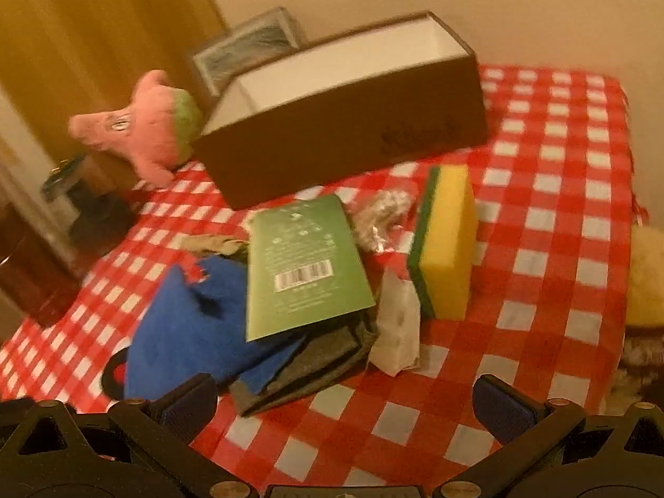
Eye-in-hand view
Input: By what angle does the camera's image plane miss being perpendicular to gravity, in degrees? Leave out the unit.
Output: 49
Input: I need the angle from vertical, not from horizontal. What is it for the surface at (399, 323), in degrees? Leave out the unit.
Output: 75
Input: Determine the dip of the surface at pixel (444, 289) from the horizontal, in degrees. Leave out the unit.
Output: 89
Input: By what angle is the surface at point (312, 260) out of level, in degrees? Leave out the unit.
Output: 9
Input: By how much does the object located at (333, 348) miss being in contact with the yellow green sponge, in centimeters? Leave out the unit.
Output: 4
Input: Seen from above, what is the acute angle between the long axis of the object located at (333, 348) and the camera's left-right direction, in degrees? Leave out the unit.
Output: 20
